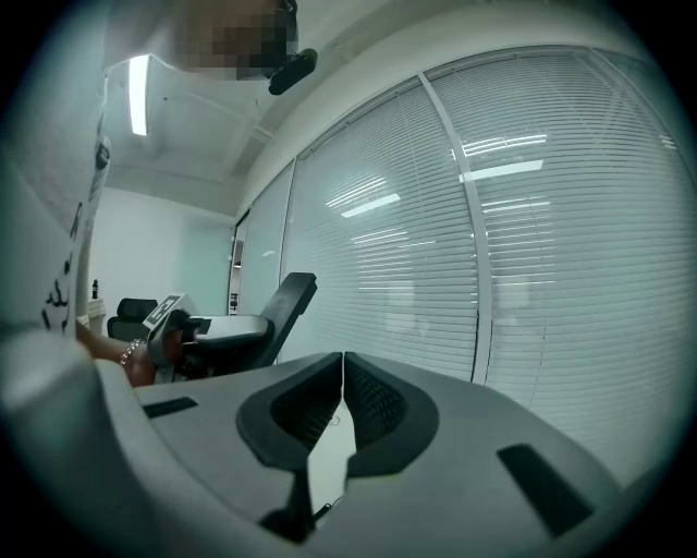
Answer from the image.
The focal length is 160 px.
Between pixel x=297, y=153 and pixel x=388, y=142, what's closest to the camera? -> pixel x=388, y=142
Between pixel x=465, y=182 and pixel x=330, y=181, which is nearer the lens? -> pixel x=465, y=182
Who's farther from the camera here, pixel x=466, y=155 or pixel x=302, y=346? -> pixel x=302, y=346
From the camera, how far is pixel x=447, y=273 (centimetres)? -> 45.7
